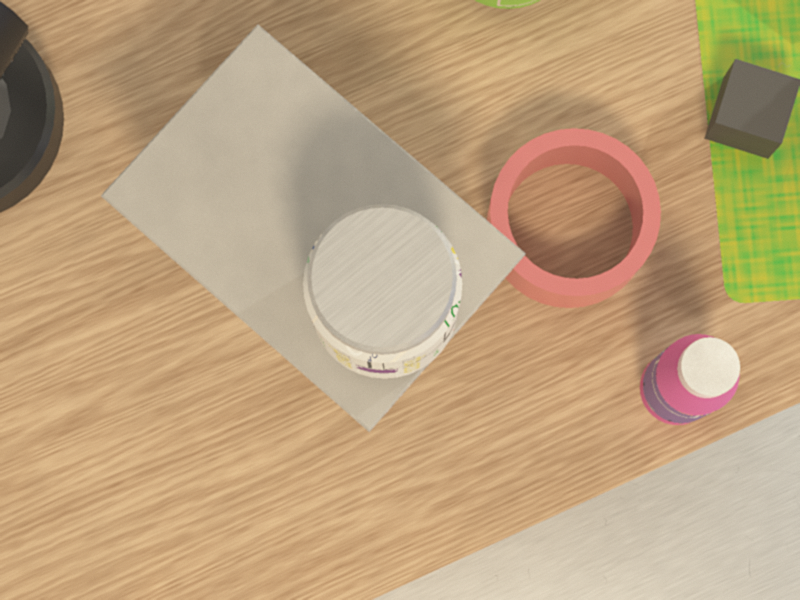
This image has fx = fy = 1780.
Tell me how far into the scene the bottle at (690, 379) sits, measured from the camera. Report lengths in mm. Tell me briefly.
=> 912 mm, roughly.
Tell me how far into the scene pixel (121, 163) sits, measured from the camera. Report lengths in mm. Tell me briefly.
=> 1050 mm, roughly.
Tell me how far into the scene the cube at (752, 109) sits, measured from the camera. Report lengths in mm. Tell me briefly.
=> 1012 mm, roughly.
